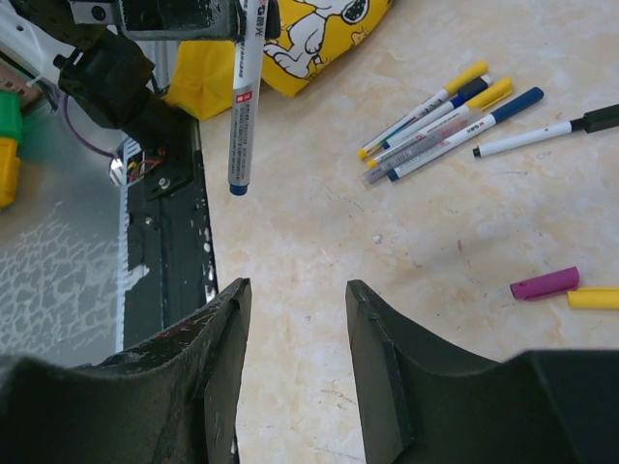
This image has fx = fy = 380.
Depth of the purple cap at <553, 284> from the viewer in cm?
Approx. 24.9 cm.
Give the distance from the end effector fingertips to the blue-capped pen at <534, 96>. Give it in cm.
Approx. 28.3 cm.
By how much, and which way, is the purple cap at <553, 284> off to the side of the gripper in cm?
16.6 cm to the right.
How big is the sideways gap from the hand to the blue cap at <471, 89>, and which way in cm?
14.9 cm to the right.
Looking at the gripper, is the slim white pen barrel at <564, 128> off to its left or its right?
Right.
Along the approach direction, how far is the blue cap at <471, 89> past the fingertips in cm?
Approx. 23.4 cm.
